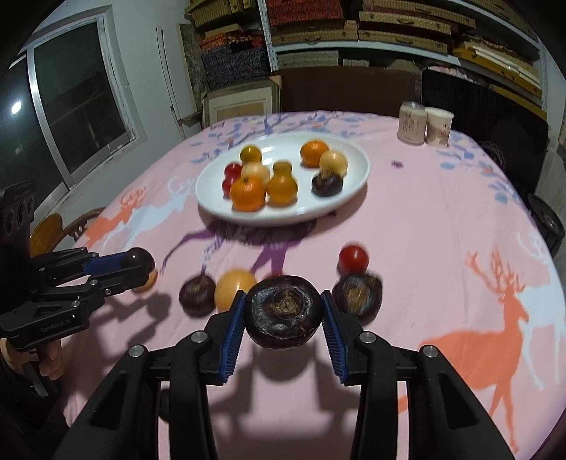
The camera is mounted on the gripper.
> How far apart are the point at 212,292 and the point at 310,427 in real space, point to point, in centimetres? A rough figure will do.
about 14 centimetres
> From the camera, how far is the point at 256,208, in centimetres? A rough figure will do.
about 26 centimetres
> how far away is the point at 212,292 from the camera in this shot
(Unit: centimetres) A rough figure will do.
about 19 centimetres
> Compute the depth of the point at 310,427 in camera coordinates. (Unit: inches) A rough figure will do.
about 4 inches
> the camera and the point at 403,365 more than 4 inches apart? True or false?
false
